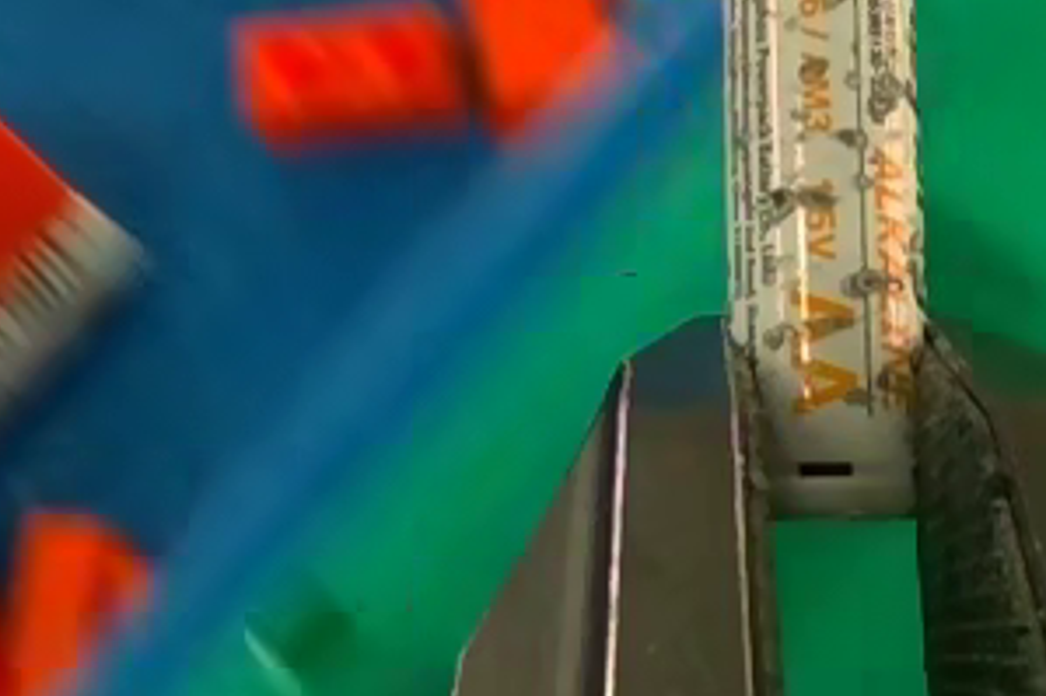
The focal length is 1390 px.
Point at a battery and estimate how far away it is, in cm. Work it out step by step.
Pixel: (820, 92)
Opposite edges: (730, 182), (915, 178)
Apparent span = √((915 − 730)² + (182 − 178)²) = 185 px
Physical span ≈ 1.3 cm
Depth = focal length × physical span / apparent span = 1390 × 1.3 / 185 = 9.8 cm
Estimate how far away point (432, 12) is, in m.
0.207
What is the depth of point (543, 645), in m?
0.065
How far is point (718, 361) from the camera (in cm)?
8.7
